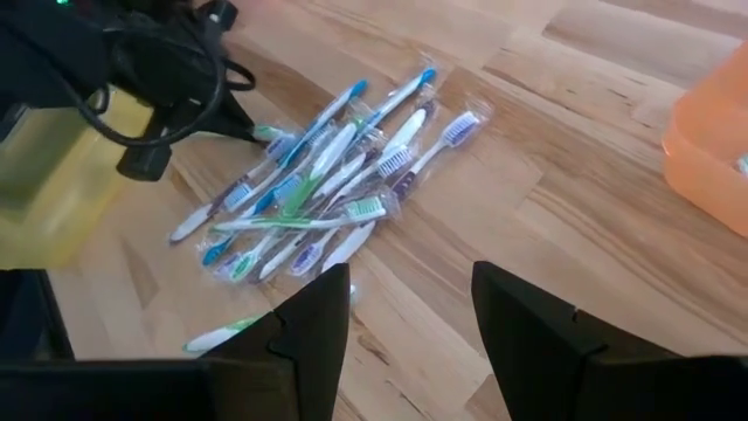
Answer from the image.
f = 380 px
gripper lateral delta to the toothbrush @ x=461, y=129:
right: 5 centimeters
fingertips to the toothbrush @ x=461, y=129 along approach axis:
21 centimeters
